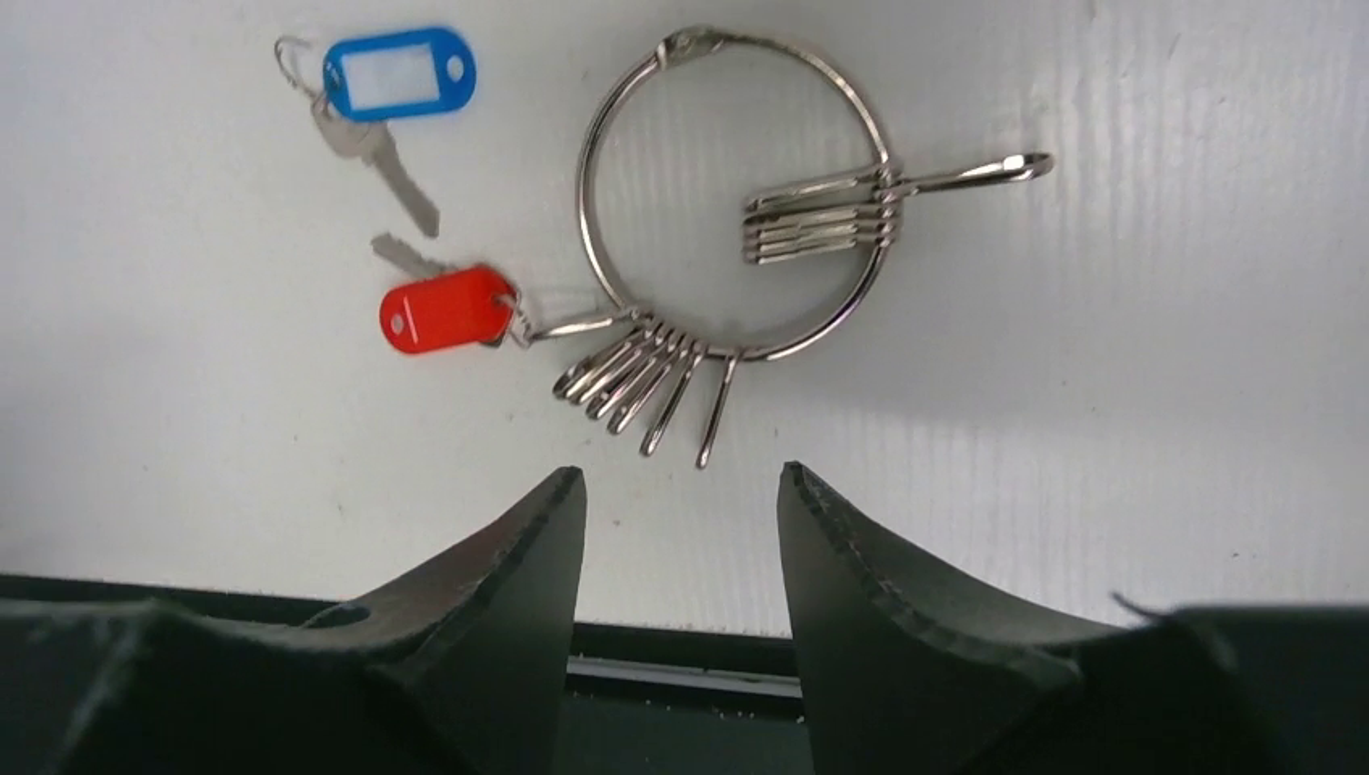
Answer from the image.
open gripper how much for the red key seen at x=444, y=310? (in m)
0.021
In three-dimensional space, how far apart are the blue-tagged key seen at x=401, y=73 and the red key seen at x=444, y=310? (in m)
0.069
